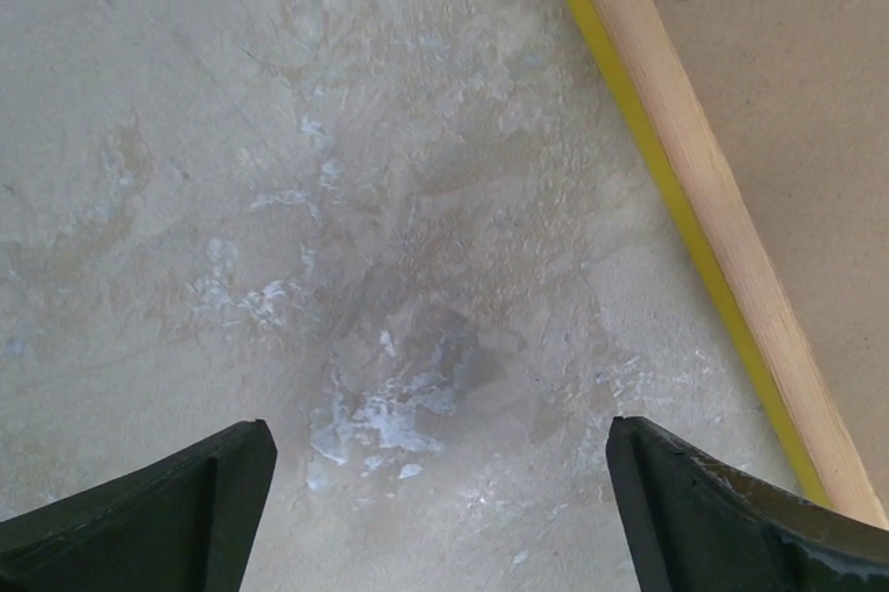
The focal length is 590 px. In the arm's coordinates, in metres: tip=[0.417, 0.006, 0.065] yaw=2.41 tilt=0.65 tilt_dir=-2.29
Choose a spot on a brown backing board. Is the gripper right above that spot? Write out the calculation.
Brown backing board: pixel (870, 98)
Where the gripper would land: (449, 380)
Error right in the image ≈ 0.131 m
Error up in the image ≈ 0.092 m
Image right, in the arm's axes = (cos(yaw), sin(yaw)) = (cos(2.41), sin(2.41)) = (-0.744, 0.668)
Image up, in the arm's axes = (-sin(yaw), cos(yaw)) = (-0.668, -0.744)
Move = error right · image right + error up · image up = 0.131 · (-0.744, 0.668) + 0.092 · (-0.668, -0.744) = (-0.159, 0.019) m
Goal = tip + move = (0.417, 0.006) + (-0.159, 0.019) = (0.258, 0.025) m
Length of the move = √((-0.159)² + 0.019²) = 0.160 m
Lined up (within 0.02 m)? 0.160 ≥ 0.02, so no
